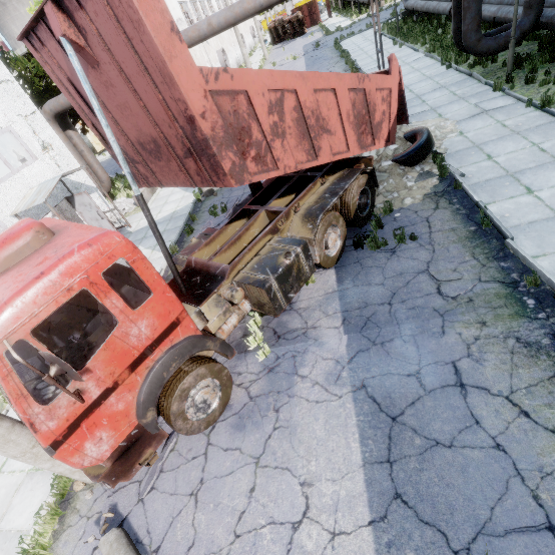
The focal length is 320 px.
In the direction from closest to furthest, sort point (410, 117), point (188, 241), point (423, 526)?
point (423, 526) < point (188, 241) < point (410, 117)

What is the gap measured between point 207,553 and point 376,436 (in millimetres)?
2810

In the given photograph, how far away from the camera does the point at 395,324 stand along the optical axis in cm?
592

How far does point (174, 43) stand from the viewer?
372 cm

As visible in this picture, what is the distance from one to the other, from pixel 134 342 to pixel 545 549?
503cm

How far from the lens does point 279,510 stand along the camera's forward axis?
4241mm

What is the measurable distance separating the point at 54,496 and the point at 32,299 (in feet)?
14.5

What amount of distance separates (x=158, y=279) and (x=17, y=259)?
1675 millimetres

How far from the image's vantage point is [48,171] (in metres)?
13.0

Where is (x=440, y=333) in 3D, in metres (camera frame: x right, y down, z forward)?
(2.75, 0.96, 5.48)

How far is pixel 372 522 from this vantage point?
3.83 meters

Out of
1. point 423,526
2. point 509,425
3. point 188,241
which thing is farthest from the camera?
point 188,241

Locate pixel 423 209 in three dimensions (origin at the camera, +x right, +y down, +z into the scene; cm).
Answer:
(362, -166, 820)

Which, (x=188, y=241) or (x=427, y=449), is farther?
(x=188, y=241)

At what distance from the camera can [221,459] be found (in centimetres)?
505

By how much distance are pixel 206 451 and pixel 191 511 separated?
34.1 inches

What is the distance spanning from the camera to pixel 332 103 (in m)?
6.16

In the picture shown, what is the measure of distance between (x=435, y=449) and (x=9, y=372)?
201 inches

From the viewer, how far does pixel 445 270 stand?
6398 mm

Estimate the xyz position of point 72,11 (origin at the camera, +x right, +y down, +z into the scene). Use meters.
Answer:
(-2.48, -3.20, 3.97)

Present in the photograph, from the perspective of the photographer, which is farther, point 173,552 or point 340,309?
point 340,309

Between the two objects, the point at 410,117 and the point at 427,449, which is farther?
the point at 410,117

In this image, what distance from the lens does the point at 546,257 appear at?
19.4ft
